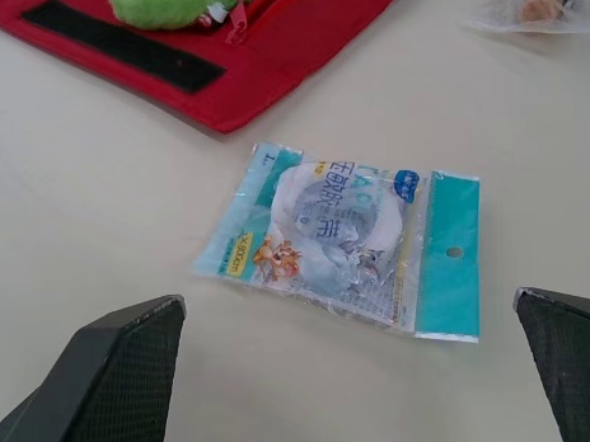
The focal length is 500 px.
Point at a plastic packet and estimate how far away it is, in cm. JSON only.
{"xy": [364, 241], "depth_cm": 17.0}
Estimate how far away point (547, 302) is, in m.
0.092
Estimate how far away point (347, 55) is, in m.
0.253
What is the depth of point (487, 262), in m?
0.187
